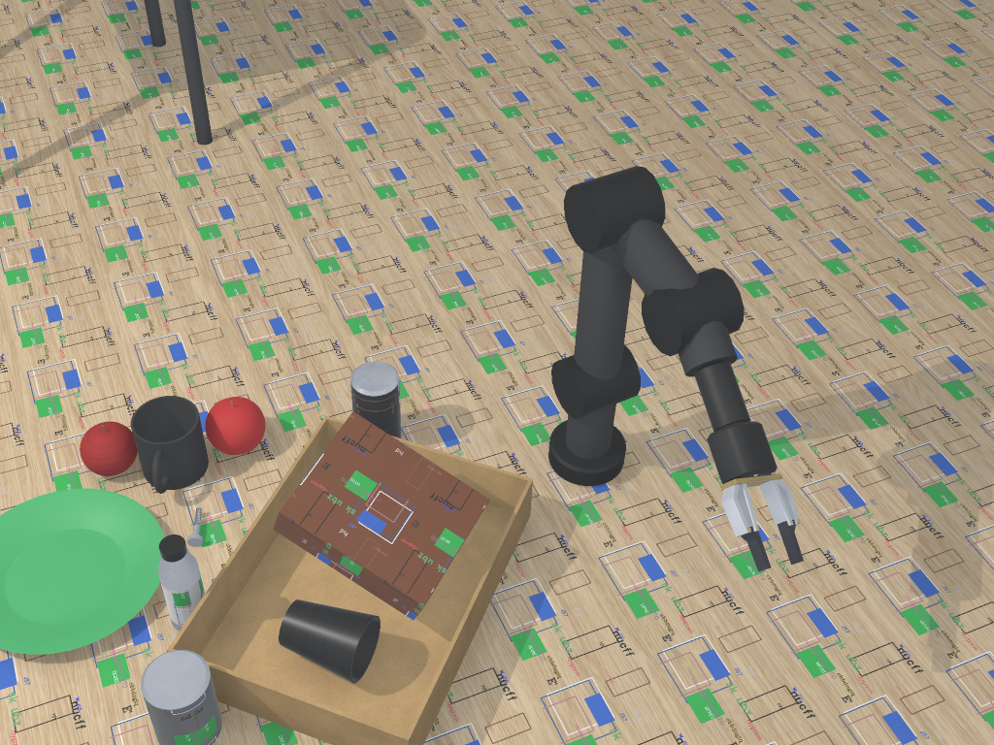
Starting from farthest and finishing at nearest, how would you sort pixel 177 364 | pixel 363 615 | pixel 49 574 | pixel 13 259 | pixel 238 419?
pixel 13 259 > pixel 177 364 > pixel 238 419 > pixel 49 574 > pixel 363 615

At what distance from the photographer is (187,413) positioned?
165.9cm

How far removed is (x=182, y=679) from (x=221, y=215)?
98.4 cm

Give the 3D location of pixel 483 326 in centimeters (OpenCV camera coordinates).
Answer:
(-2.1, -7.2, 190.2)

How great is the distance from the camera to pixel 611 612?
1526mm

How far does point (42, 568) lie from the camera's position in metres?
1.542

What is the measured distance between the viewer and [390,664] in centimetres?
146.0

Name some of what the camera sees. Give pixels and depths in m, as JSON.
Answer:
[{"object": "can", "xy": [378, 396], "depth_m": 1.622}, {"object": "mug", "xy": [174, 456], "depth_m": 1.603}]

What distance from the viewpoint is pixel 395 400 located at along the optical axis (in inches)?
64.94

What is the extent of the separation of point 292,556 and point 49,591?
0.301m

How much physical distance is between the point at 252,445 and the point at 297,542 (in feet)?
0.867

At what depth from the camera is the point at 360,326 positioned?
1.893 m

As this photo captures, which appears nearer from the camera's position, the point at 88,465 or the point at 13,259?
the point at 88,465

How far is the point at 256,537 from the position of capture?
5.012 ft

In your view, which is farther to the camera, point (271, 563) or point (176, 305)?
point (176, 305)

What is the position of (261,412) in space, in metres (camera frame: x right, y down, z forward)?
(-0.326, 0.056, 1.680)

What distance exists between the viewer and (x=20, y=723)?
139.3 centimetres

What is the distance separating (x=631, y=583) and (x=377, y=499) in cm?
35.6
